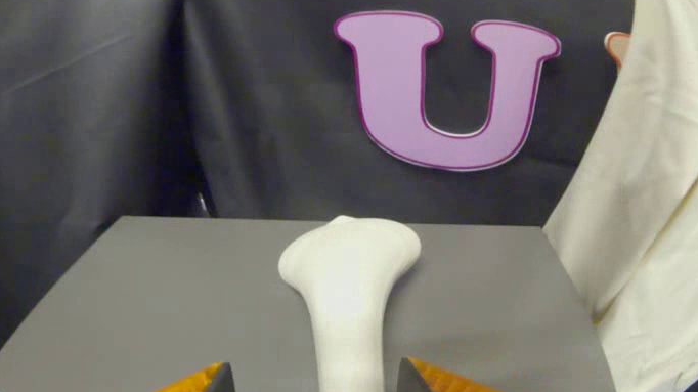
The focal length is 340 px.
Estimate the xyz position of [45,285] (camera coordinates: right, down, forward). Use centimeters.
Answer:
(-44.1, 13.2, 32.2)

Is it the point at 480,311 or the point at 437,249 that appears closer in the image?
the point at 480,311

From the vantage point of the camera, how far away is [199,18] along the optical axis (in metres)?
0.396

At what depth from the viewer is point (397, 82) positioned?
1.703ft

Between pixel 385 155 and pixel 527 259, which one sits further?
pixel 385 155

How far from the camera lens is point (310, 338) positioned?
216 mm

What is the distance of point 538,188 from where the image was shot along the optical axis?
2.003 feet

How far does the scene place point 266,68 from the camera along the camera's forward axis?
49.3cm

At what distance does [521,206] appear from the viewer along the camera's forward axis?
0.642m

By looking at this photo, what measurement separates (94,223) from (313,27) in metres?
0.462

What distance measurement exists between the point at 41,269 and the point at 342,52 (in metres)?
0.593

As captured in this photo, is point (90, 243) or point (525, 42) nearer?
point (90, 243)

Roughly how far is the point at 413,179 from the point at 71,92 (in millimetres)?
594

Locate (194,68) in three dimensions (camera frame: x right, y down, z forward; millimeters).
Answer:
(-221, -227, 430)

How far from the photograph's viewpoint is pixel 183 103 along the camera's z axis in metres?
0.452

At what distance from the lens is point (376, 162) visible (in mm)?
616

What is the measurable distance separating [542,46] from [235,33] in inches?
19.14

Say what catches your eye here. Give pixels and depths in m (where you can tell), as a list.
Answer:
- grey table [145,315]: 0.228 m
- cream-white garment [679,192]
- white garment steamer [351,336]
